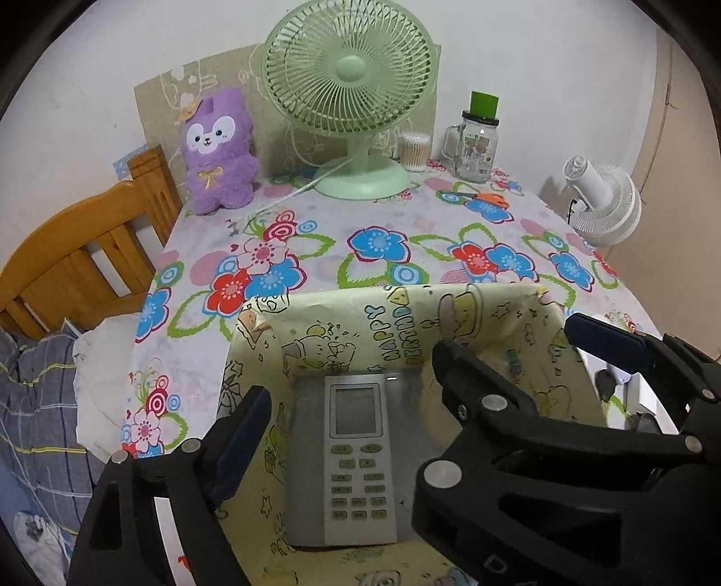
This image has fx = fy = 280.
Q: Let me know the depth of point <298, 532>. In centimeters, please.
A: 13.8 cm from the camera.
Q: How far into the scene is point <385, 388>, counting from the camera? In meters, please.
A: I'd estimate 0.191 m.
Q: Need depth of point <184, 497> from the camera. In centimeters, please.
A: Approximately 4.9 cm.
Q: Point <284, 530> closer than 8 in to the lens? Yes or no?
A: Yes
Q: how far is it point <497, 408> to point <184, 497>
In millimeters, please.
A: Around 86 mm, point to point.
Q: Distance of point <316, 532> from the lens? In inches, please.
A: Close to 5.5 in.
